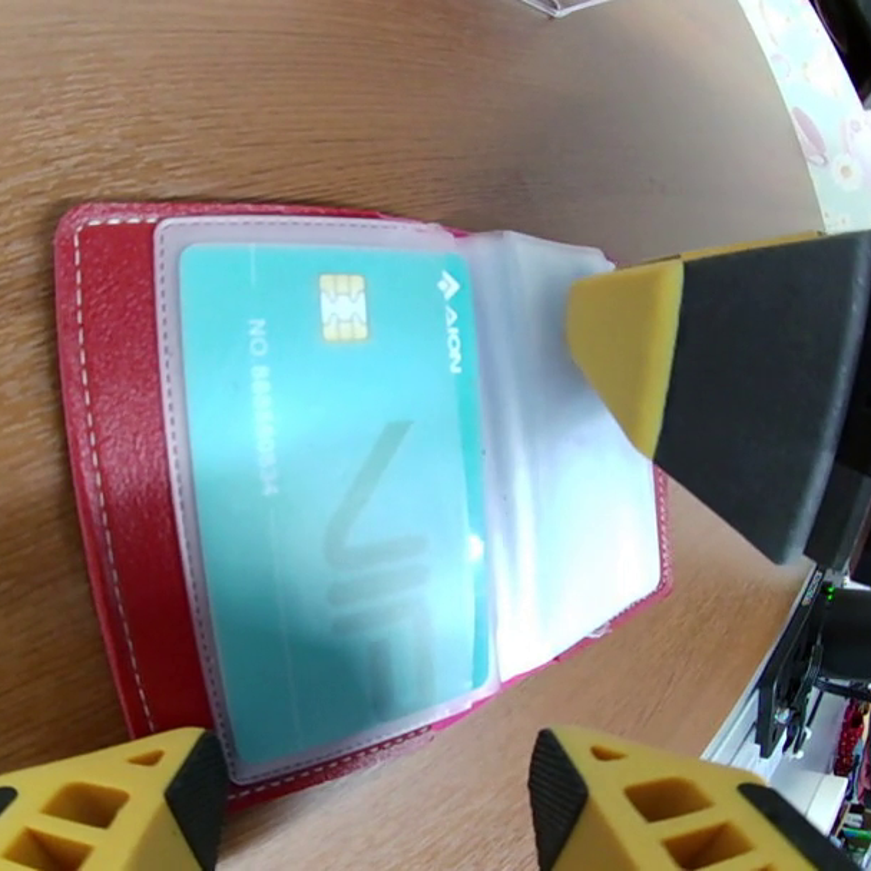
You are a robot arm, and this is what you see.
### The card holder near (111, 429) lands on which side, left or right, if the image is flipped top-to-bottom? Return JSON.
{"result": "left"}

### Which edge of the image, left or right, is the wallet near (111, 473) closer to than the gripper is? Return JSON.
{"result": "left"}

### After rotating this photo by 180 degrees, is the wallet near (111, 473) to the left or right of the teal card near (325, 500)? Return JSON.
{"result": "right"}

